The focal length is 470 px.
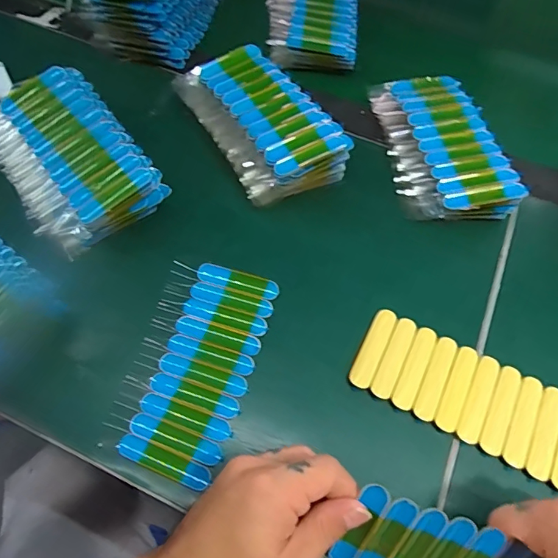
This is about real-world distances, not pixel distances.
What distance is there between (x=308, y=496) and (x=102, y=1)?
0.46 m

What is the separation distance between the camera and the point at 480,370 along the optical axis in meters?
0.34

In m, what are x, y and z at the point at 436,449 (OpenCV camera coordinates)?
(0.103, 0.112, 0.309)

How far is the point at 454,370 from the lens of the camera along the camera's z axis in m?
0.33

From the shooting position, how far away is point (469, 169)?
0.40 m

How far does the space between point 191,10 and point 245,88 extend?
0.14 m

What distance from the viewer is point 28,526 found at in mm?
488

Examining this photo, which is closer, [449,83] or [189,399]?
[189,399]

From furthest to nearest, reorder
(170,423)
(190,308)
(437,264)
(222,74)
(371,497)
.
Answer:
(222,74), (437,264), (190,308), (170,423), (371,497)

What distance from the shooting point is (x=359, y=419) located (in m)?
0.32

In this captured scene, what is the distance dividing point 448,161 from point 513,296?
4.89 inches

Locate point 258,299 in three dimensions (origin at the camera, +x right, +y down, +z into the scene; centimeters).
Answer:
(-1.6, 1.6, 35.1)

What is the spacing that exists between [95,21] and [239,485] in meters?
0.44

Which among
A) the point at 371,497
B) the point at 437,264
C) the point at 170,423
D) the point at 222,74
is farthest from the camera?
the point at 222,74

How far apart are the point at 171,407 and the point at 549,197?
0.36 meters

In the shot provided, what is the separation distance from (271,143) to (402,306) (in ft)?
0.55

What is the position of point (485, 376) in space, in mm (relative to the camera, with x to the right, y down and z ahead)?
(144, 68, 333)

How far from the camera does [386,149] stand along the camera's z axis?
16.79 inches

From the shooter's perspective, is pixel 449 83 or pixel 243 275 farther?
pixel 449 83

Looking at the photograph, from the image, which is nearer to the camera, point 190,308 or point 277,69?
point 190,308

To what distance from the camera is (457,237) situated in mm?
397

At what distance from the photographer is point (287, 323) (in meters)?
0.35

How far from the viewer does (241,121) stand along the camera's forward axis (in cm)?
39.7
